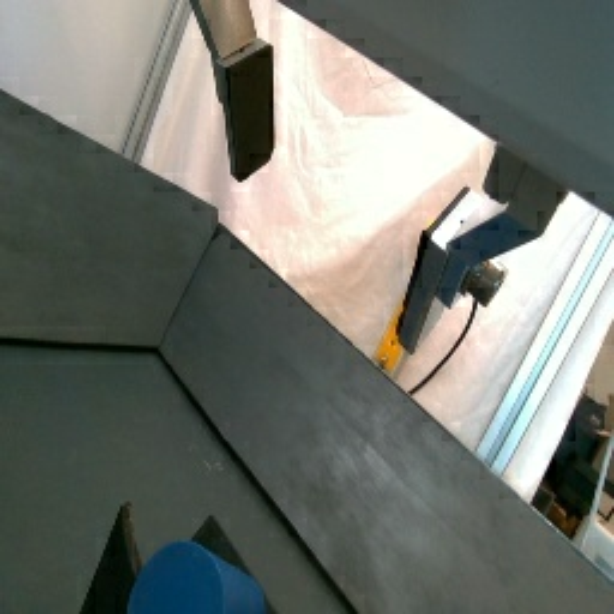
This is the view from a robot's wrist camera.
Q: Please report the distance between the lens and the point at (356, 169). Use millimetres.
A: approx. 664 mm
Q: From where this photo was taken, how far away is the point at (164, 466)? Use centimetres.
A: approx. 38.6 cm
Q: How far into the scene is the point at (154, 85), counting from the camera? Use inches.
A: approx. 36.4 in
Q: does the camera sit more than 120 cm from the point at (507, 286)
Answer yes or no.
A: no
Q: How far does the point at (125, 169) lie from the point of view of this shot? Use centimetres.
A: approx. 53.0 cm
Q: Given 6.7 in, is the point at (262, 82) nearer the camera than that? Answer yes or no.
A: yes
